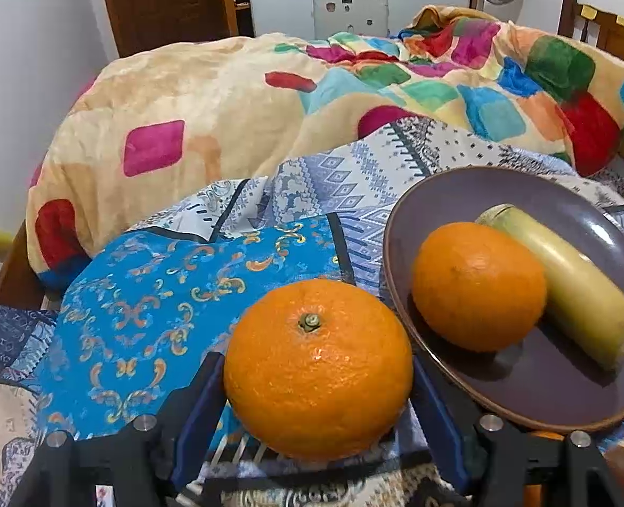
more remote of the patterned bed cloth @ 147,313 and the spot at 237,182:
the spot at 237,182
camera depth of the plate @ 579,228:
18 cm
the spot at 274,260 depth (from camera):
19 cm
range the patterned bed cloth @ 147,313 to the plate @ 579,228:
30 cm
the spot at 533,290 observed depth:
11 cm
viewer distance to the spot at 122,74:
46 cm
the spot at 229,474 camera range:
11 cm
range to the spot at 308,145:
35 cm
